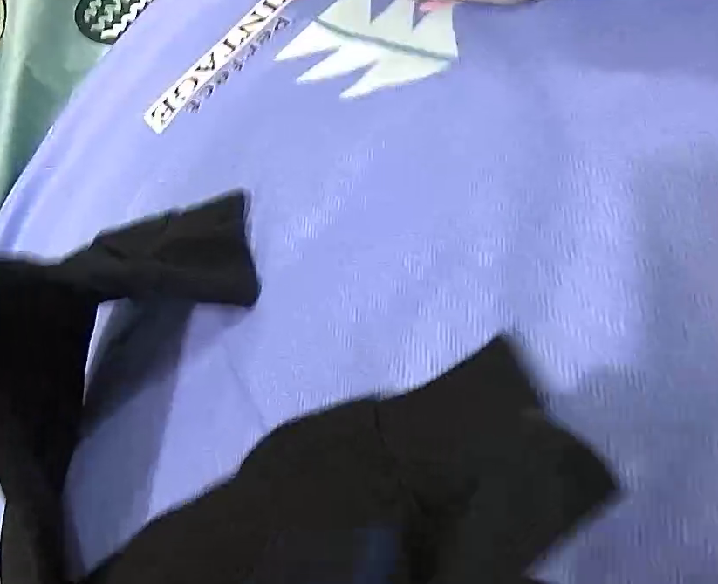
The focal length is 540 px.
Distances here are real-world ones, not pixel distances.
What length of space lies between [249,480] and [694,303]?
15.4 centimetres

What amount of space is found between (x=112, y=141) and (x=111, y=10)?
25.2 centimetres

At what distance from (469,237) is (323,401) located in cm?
7.6

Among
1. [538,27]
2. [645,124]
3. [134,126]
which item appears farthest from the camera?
[134,126]

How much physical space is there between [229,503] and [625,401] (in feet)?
0.459

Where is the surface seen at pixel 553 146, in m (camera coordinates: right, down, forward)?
(0.066, -0.054, 0.178)

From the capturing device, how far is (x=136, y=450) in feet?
0.803

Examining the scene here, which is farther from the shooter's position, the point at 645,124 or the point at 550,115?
the point at 550,115

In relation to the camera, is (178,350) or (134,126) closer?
(178,350)

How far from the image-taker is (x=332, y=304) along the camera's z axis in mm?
205

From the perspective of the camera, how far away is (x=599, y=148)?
16.4cm

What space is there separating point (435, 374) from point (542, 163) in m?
0.083

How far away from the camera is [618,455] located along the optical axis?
10.9 centimetres

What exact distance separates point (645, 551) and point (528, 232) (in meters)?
0.105

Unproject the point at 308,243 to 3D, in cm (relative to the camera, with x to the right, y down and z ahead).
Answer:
(-2.2, -2.1, 23.3)

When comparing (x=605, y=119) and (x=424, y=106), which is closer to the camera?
(x=605, y=119)

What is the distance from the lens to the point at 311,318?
209mm

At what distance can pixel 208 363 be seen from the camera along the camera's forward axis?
0.237 metres

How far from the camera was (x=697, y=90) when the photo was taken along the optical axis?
151mm

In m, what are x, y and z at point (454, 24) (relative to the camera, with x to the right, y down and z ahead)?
(0.046, -0.147, 0.264)

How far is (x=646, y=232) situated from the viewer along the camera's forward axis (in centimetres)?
13.8

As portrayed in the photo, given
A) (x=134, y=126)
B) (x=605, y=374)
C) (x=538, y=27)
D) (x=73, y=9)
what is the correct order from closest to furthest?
(x=605, y=374)
(x=538, y=27)
(x=134, y=126)
(x=73, y=9)

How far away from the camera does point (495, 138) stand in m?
0.198
